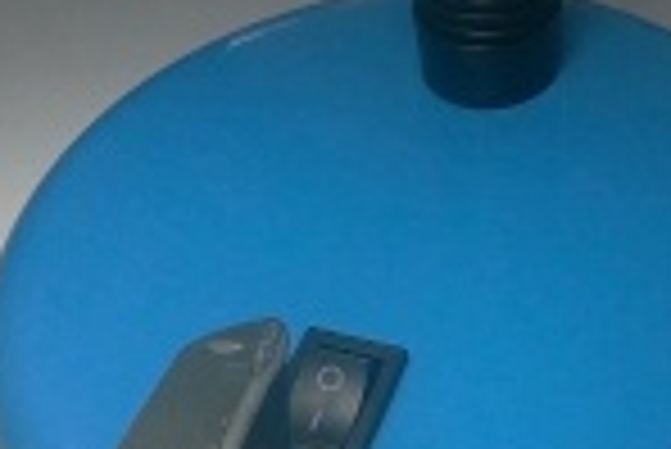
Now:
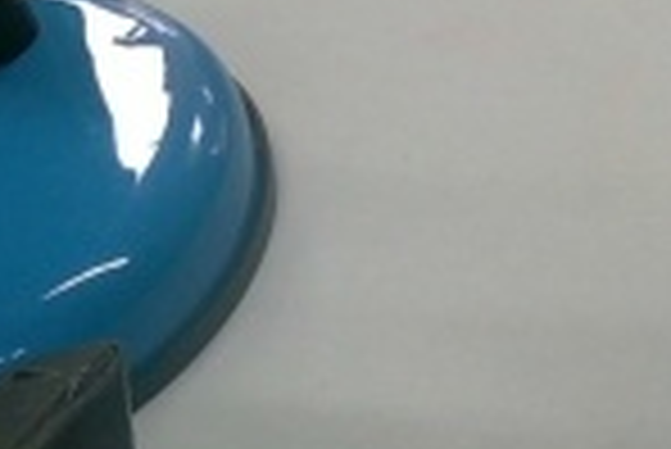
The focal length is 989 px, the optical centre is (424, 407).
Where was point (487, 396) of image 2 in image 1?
out of view
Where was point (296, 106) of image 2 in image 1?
out of view
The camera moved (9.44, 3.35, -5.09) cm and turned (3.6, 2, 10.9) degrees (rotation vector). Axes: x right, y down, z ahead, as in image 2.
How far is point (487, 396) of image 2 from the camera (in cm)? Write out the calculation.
In image 1: out of view, so can't triangulate
Depth ~ 17.6 cm
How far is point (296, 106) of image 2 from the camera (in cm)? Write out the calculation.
In image 1: out of view, so can't triangulate
Depth ~ 23.6 cm
